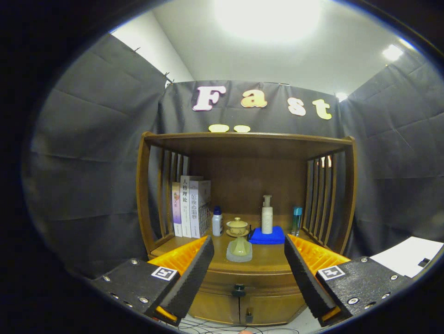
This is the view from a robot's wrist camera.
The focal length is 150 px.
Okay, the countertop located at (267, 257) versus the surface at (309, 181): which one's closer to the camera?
the countertop located at (267, 257)
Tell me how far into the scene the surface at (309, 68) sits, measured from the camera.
about 146.1 centimetres
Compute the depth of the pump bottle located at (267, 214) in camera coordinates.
about 53.5 centimetres
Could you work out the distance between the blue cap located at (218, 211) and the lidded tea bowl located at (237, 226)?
about 9.7 centimetres
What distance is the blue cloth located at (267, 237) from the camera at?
about 48.3 centimetres
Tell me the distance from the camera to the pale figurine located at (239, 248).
about 36.6 centimetres
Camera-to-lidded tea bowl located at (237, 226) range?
about 51.7 centimetres
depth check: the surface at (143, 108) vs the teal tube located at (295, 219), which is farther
the surface at (143, 108)
